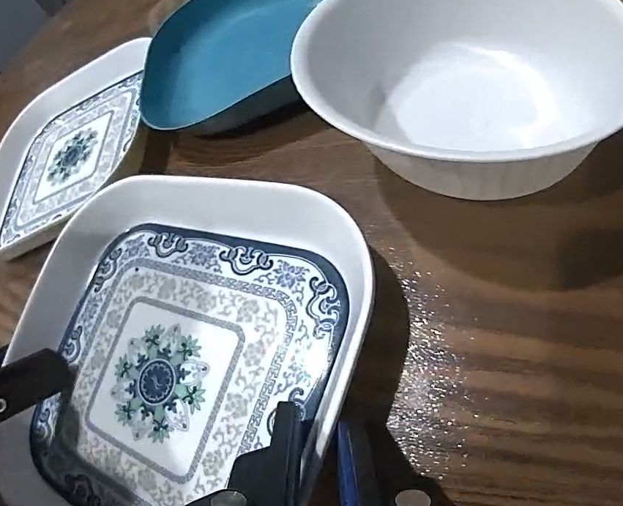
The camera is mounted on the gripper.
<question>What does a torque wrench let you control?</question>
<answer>It lets you control how tightly a bolt or nut is turned.</answer>
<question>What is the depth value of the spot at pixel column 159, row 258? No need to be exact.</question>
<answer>About 0.18 m.</answer>
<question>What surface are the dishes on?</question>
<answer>A brown wooden table</answer>
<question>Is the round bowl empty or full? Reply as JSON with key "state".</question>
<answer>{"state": "empty"}</answer>
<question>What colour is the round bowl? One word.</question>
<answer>White</answer>
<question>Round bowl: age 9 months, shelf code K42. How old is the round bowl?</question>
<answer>9 months</answer>
